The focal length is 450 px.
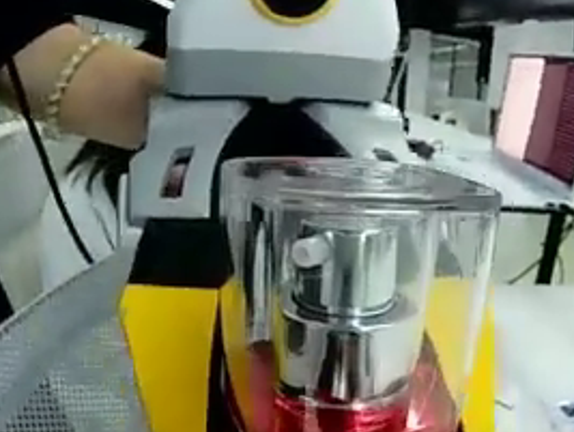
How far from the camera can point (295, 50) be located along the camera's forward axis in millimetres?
138

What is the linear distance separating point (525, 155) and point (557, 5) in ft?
1.027

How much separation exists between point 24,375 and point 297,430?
0.628ft

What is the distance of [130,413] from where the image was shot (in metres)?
0.255

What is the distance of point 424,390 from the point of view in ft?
0.204

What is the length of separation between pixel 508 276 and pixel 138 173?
2261 millimetres

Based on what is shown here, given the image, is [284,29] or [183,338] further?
[284,29]

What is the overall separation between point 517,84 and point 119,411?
0.919 meters

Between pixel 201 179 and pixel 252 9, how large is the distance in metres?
0.055

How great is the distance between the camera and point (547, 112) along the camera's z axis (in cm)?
71.2

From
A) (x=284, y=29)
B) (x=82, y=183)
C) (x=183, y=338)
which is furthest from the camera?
(x=82, y=183)

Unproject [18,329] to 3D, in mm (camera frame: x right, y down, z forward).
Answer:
(-138, 52, 195)

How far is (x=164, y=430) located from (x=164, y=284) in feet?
0.105

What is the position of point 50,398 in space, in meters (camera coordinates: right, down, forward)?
(-0.130, 0.092, 0.204)

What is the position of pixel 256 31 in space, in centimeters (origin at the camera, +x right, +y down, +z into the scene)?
(-1.0, -5.8, 13.4)

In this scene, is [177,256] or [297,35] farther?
[297,35]

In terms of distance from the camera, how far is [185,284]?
0.319 ft

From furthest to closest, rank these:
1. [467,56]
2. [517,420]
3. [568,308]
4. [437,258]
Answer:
[467,56]
[568,308]
[517,420]
[437,258]

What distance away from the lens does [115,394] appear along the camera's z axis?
0.823 ft

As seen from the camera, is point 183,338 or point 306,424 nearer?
point 306,424

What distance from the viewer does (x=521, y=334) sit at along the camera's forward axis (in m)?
0.497

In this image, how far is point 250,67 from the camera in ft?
0.466

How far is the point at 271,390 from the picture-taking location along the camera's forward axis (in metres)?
0.067
